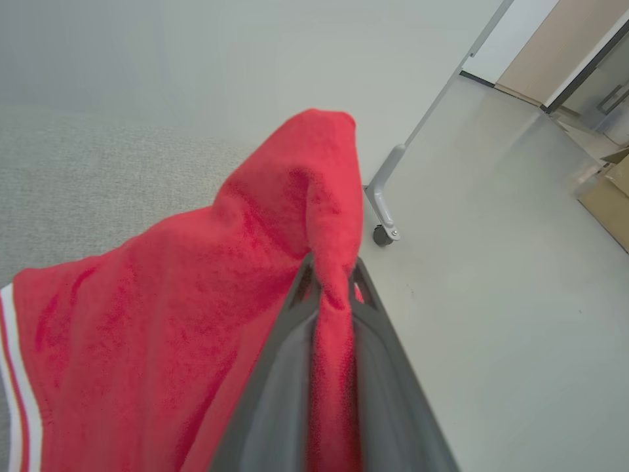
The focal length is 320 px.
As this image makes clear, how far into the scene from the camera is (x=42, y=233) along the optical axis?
0.229 metres

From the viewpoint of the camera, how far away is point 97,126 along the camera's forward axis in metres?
0.329

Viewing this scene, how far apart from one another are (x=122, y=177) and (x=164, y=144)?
7.4 cm

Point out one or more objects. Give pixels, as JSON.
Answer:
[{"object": "red cloth", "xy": [164, 314]}, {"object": "wheeled stand leg", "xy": [383, 216]}]

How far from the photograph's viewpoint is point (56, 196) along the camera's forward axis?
0.253 metres

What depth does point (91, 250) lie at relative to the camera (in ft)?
0.775

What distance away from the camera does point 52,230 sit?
0.767 feet

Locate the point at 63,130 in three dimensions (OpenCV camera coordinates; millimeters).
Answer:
(-241, -101, 306)

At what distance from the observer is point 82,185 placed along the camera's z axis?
0.885 ft

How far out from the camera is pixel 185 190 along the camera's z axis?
0.315m

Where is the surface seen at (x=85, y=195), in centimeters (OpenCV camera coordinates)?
(-18.9, -3.3, 26.5)

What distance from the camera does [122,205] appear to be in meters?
0.273
